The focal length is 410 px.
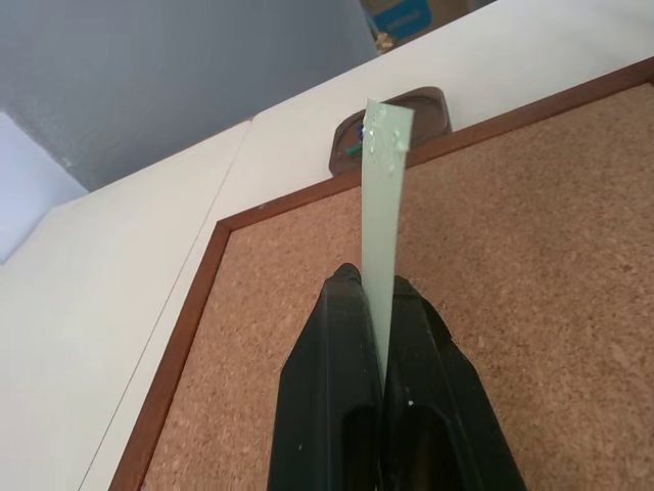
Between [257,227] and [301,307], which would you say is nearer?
[301,307]

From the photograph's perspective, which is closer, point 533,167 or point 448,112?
point 533,167

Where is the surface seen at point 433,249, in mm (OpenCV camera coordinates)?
(50, 0, 187)

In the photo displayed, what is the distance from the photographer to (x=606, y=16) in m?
0.269

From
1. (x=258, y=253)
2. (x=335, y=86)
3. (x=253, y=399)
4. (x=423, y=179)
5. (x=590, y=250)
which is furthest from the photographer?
(x=335, y=86)

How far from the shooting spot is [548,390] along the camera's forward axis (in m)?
0.124

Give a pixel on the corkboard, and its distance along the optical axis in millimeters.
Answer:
(531, 306), 145 millimeters

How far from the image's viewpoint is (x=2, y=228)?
0.587m

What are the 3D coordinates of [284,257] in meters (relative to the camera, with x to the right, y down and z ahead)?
(-0.025, 0.005, 0.238)

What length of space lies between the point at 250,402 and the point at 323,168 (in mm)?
191

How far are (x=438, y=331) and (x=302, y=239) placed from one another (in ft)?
0.580

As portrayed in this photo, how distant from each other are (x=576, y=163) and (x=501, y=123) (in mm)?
57

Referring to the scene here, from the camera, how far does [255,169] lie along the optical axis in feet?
1.237

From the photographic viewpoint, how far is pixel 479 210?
0.191m

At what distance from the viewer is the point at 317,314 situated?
0.073 meters

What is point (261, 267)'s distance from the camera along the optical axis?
0.793ft

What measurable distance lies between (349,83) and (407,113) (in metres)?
0.381

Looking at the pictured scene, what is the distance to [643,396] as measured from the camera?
11.1 cm
